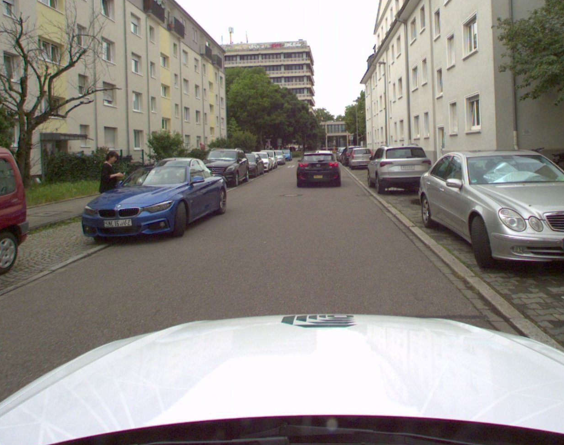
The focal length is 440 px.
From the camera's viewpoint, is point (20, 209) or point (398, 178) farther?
point (398, 178)

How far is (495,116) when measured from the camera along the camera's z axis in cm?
1469

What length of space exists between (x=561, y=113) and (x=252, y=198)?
11.1 meters

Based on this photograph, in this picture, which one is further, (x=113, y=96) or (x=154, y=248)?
(x=113, y=96)

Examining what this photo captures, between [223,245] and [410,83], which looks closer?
[223,245]

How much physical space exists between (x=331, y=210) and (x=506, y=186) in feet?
18.8

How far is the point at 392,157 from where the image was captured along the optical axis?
1367 centimetres

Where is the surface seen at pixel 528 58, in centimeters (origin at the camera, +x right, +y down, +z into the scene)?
(865, -560, 1417)

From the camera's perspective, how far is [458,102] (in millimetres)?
18610

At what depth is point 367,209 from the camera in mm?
10801

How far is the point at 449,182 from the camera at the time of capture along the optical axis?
249 inches

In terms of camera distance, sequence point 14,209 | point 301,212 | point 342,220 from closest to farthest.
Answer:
point 14,209 → point 342,220 → point 301,212

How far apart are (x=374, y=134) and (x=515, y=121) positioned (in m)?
35.8

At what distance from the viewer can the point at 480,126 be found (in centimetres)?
1631

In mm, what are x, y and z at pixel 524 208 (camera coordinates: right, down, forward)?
(2807, -161, 4946)

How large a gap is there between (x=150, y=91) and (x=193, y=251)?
29.9 metres

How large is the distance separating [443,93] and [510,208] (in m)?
18.0

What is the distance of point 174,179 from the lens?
377 inches

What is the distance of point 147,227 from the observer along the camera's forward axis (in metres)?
8.16

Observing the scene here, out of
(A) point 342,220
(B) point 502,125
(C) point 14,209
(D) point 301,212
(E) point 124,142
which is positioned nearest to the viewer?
(C) point 14,209

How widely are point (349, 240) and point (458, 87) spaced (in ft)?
46.8

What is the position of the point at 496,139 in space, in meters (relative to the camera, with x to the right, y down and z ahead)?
(7.60, -2.86, 14.82)

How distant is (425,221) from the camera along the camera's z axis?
26.9 ft
